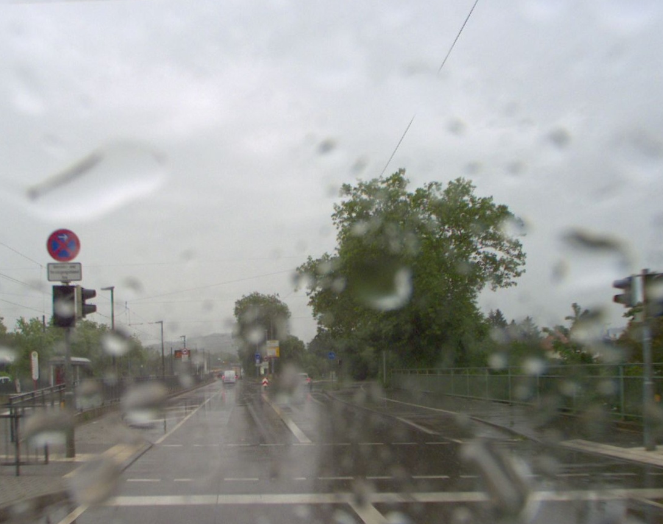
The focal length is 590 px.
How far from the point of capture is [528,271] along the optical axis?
3896 centimetres

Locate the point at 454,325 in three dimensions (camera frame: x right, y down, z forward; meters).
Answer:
(7.11, 3.90, 37.25)

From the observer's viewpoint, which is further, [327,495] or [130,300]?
[130,300]

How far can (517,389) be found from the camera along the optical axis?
20.6m

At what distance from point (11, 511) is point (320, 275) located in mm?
33833

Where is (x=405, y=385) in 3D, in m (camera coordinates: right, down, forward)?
(4.38, 7.59, 36.88)

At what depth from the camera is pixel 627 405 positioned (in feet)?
48.2

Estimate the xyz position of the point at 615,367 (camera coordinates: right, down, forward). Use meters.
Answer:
(7.24, 2.82, 16.65)

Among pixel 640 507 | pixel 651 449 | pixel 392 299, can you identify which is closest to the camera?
pixel 640 507

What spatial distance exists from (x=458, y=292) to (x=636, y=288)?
24548mm

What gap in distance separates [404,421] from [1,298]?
11396mm

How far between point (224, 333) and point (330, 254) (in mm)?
18420

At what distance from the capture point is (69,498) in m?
6.56

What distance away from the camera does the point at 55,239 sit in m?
10.1

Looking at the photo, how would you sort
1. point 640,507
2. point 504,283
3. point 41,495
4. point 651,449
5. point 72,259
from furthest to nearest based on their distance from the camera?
point 504,283 → point 651,449 → point 72,259 → point 640,507 → point 41,495

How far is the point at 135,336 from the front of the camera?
10.3 m

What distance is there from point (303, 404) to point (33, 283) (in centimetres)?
4380

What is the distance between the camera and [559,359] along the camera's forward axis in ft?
61.4

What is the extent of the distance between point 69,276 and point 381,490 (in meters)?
6.52

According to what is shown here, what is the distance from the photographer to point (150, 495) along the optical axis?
678 centimetres

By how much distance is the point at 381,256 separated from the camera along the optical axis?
40.8m

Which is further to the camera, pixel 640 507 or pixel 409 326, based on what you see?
pixel 409 326

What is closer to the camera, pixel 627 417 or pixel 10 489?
pixel 10 489
